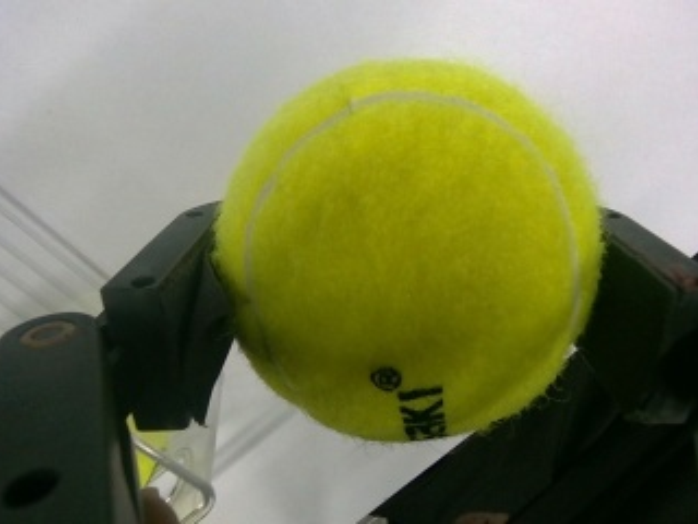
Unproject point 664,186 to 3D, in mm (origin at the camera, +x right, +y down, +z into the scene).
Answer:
(180, -43, 258)

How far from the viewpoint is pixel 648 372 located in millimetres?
77

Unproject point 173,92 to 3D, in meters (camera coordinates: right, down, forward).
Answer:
(-0.073, -0.070, 0.201)

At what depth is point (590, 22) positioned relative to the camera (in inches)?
8.90

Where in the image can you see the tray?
[182, 481]

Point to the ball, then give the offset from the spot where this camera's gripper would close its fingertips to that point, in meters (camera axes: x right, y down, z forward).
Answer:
(406, 247), offset (-0.002, 0.002, -0.032)

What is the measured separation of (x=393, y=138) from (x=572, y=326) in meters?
0.049

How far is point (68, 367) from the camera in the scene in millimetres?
66

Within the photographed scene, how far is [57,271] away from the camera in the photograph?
0.204 m

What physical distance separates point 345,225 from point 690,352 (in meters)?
0.060

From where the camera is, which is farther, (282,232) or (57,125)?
(57,125)

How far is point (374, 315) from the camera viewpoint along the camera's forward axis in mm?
80

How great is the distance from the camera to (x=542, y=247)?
0.078 meters

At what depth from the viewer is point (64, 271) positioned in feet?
0.673

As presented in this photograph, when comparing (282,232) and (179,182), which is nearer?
(282,232)

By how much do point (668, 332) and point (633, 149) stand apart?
0.716 ft

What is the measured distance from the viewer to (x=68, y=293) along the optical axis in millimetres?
207

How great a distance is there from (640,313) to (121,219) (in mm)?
197
